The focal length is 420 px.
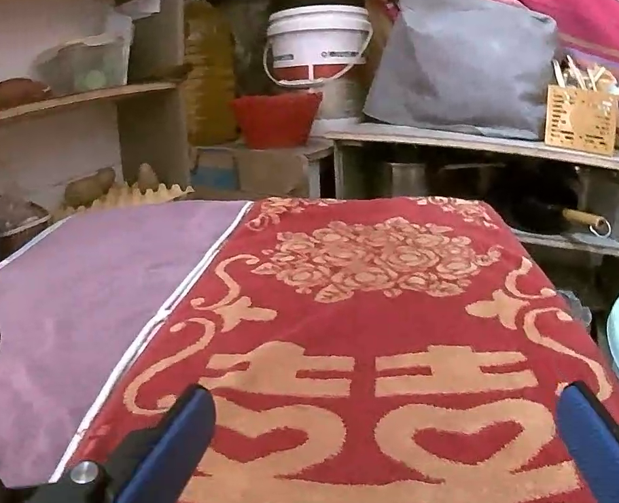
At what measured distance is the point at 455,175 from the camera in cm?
108.2

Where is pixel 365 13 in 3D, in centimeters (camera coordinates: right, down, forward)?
(13.1, -66.9, 103.7)

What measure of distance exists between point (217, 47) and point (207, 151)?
338 mm

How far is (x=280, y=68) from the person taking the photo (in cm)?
109.6

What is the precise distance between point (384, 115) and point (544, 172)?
0.45 metres

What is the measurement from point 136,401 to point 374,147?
0.89 meters

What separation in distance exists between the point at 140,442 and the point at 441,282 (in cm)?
31.4

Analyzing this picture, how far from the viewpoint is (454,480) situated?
0.17m

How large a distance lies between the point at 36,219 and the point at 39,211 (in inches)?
2.01

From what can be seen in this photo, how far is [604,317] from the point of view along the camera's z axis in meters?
0.88

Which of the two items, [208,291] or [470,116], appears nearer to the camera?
[208,291]

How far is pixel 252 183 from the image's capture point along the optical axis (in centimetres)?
92.3

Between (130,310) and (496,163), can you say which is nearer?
(130,310)

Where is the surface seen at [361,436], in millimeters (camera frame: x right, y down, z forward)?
(25, 97, 205)

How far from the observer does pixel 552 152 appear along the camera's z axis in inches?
27.00

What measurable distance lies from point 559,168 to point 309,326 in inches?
35.01

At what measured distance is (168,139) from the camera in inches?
38.50

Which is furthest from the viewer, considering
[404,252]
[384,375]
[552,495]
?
[404,252]

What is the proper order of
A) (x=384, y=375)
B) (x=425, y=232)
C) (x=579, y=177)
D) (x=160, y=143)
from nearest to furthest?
1. (x=384, y=375)
2. (x=425, y=232)
3. (x=579, y=177)
4. (x=160, y=143)

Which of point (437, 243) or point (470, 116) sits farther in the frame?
point (470, 116)

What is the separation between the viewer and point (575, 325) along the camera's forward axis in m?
0.26

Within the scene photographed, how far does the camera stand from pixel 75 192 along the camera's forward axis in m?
0.88

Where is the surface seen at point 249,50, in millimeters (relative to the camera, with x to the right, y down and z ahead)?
(-209, -623, 1199)
